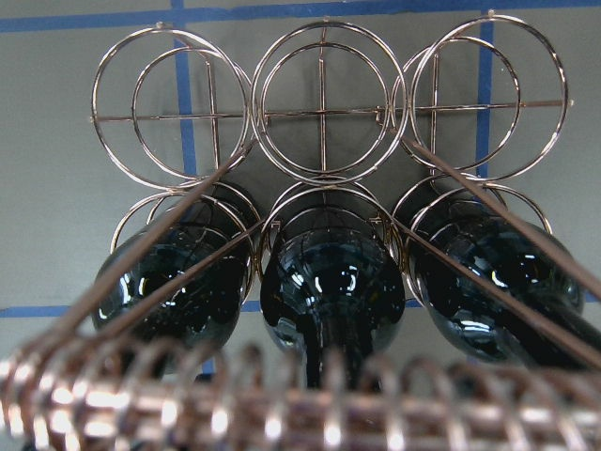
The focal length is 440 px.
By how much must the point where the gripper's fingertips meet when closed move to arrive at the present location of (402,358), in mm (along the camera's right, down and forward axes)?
(78, 62, 233)

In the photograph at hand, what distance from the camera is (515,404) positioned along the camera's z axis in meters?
0.112

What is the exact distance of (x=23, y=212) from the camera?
14.58 inches

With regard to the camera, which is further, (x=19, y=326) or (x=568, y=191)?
(x=19, y=326)

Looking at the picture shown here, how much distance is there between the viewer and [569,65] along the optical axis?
1.103 ft

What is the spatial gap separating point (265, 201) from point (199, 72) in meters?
0.113

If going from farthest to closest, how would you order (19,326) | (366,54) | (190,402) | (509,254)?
(19,326)
(366,54)
(509,254)
(190,402)

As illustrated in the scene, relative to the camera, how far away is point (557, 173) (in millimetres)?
354

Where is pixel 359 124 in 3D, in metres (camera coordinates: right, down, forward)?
(0.045, -0.080, 0.348)

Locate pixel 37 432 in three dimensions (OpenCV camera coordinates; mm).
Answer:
(-72, 56, 117)

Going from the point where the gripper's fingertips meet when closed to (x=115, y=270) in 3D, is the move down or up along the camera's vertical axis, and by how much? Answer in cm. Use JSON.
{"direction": "up", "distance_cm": 3.8}

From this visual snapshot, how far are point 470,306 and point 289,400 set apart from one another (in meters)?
0.134

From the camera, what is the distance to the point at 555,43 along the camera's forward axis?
1.092 ft

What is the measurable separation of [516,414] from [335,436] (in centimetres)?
4.5

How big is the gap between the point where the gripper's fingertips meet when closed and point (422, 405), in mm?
53

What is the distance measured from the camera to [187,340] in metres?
0.196

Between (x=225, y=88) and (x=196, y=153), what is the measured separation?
0.186 ft

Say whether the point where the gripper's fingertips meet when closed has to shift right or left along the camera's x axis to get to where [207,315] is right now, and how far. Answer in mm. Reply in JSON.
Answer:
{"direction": "left", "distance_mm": 56}

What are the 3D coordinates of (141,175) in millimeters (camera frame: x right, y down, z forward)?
(-133, -42, 361)

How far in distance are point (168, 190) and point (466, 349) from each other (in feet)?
0.786

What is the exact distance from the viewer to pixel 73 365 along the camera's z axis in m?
0.123

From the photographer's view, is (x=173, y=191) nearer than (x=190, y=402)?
No

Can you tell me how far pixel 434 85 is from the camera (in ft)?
1.107

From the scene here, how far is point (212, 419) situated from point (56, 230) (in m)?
0.325

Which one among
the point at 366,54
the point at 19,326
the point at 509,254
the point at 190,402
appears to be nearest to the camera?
the point at 190,402

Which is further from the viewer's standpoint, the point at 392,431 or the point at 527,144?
the point at 527,144

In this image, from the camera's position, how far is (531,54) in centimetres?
33.5
